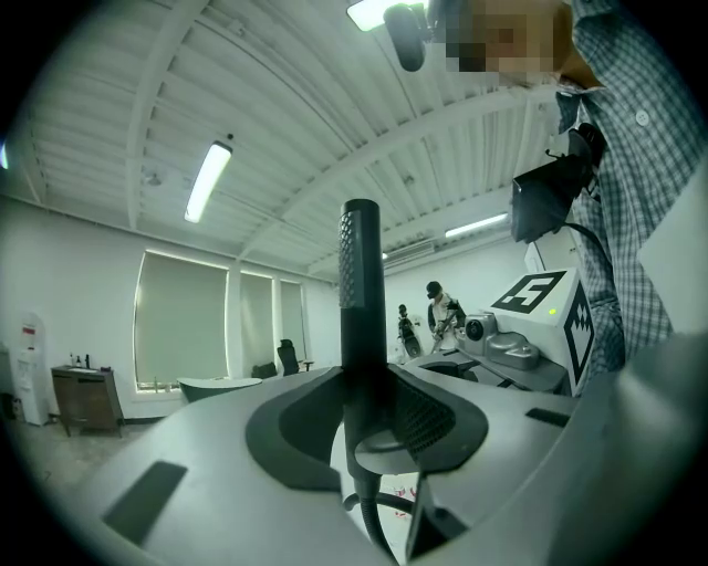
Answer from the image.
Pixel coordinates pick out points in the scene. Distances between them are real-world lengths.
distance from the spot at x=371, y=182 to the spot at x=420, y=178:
0.7 metres
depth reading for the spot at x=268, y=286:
3.5 metres
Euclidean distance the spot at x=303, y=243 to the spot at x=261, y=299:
1.5 metres
